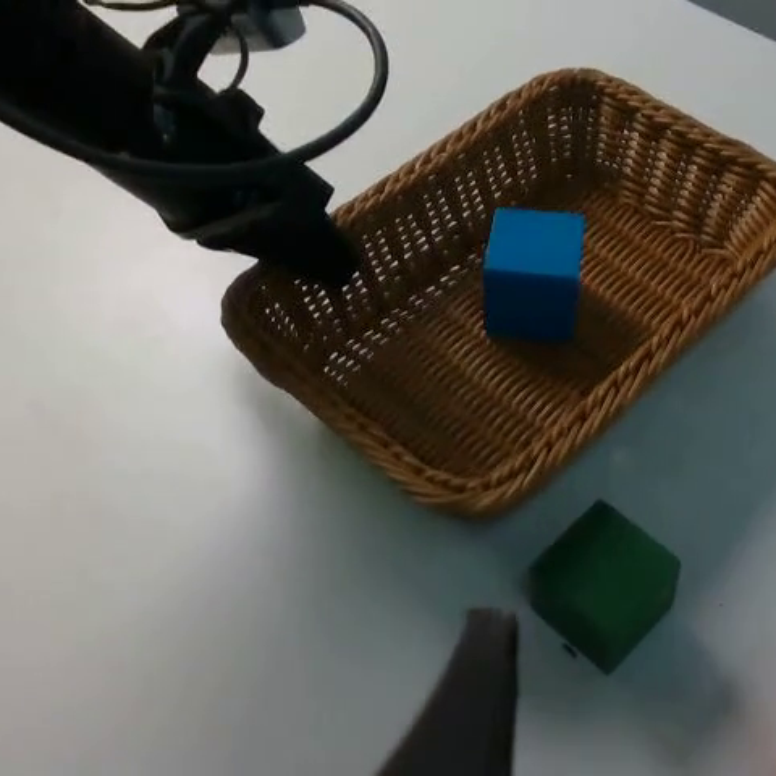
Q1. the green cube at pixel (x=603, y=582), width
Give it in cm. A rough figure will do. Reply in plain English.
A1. The real width of the green cube at pixel (x=603, y=582) is roughly 6 centimeters.

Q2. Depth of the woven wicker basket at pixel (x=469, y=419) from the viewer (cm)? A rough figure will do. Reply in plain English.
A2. The depth of the woven wicker basket at pixel (x=469, y=419) is 55 centimeters.

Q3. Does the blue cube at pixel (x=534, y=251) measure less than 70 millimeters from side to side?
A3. Yes.

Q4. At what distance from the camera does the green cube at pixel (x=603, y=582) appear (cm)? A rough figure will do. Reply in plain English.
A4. From the viewpoint of this photo, the green cube at pixel (x=603, y=582) is 44 centimeters away.

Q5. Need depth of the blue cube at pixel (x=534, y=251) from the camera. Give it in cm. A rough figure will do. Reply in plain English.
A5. The estimated depth of the blue cube at pixel (x=534, y=251) from the camera is 54 centimeters.

